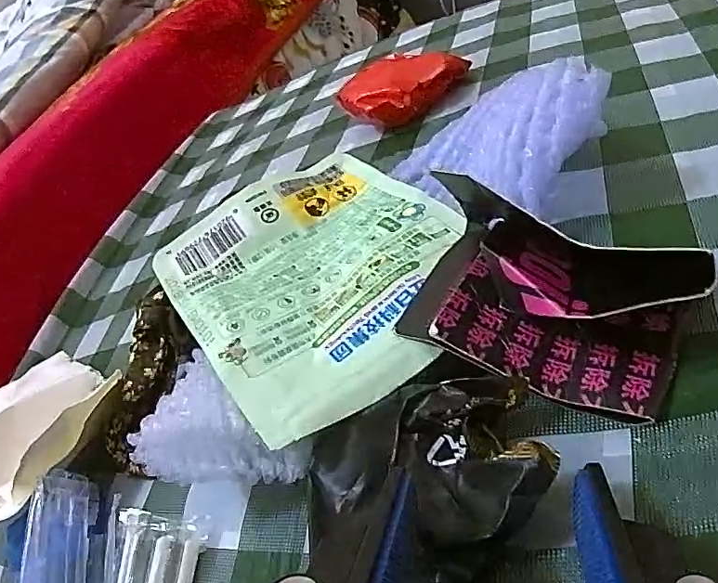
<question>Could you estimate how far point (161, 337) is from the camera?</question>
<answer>Maybe 23.8 cm.</answer>
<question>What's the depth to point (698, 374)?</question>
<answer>Close to 12.4 cm.</answer>
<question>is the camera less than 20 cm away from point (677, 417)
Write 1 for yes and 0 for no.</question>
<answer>1</answer>
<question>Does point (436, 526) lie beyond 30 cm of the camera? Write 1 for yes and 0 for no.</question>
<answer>0</answer>
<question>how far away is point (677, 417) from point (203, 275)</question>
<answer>My estimate is 16.8 cm.</answer>
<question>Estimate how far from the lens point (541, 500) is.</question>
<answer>Point (541, 500) sits about 12.5 cm away.</answer>
